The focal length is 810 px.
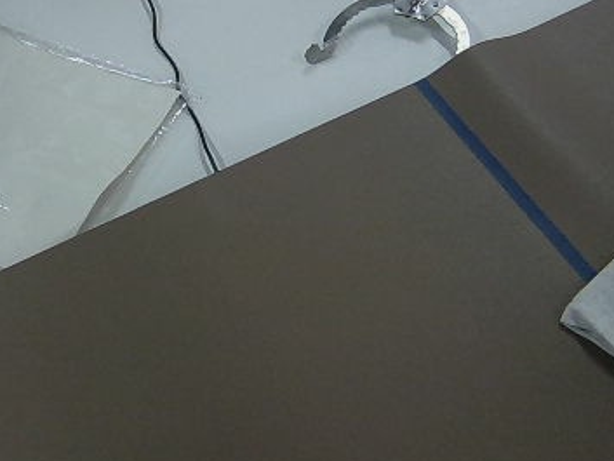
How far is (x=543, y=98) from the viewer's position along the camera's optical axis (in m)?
0.610

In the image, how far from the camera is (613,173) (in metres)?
0.573

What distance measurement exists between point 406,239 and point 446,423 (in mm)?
127

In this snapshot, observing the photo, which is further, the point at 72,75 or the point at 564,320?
the point at 72,75

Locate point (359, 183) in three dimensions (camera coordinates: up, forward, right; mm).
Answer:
(34, 585, 37)

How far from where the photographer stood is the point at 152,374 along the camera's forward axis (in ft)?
1.705

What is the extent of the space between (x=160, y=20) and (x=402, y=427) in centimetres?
53.5

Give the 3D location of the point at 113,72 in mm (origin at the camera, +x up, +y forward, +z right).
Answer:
(161, 805, -197)

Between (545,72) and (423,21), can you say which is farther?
(423,21)

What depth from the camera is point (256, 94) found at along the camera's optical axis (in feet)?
2.546

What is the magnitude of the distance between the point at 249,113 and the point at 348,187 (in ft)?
0.704

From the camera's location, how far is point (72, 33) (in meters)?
0.843

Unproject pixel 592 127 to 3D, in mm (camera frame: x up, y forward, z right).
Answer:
(74, 594, 203)

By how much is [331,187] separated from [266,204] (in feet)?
0.157

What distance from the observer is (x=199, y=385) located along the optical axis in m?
0.514

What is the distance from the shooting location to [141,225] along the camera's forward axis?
1.906 ft

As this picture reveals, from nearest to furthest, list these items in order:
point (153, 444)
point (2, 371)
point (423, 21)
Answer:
point (153, 444)
point (2, 371)
point (423, 21)

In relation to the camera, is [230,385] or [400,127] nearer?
[230,385]

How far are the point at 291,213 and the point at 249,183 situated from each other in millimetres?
41

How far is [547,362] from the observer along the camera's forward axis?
0.506 m

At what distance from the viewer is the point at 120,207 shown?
714 millimetres

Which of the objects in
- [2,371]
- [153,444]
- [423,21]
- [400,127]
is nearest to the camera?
[153,444]

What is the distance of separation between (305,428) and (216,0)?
1.710 feet
